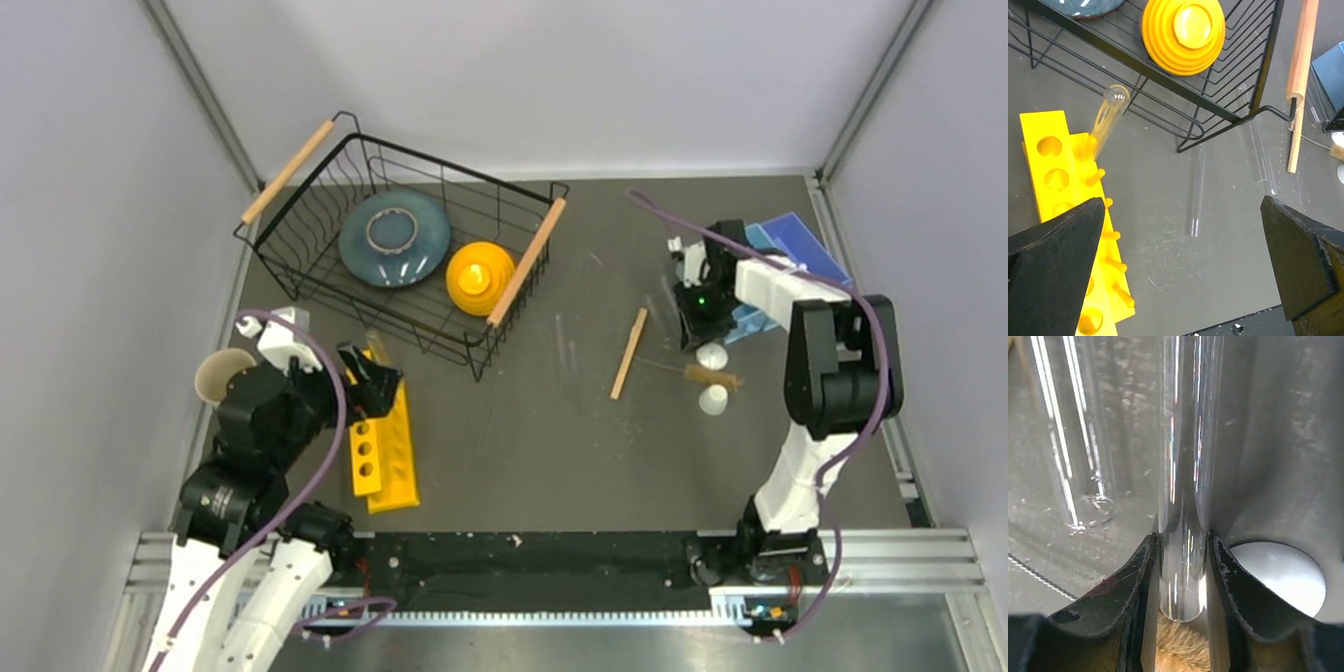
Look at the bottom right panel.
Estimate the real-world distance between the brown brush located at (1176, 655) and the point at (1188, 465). 89 mm
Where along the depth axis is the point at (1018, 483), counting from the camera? 148 mm
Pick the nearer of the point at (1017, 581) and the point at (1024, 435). The point at (1024, 435)
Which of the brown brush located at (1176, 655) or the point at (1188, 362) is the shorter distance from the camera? The point at (1188, 362)
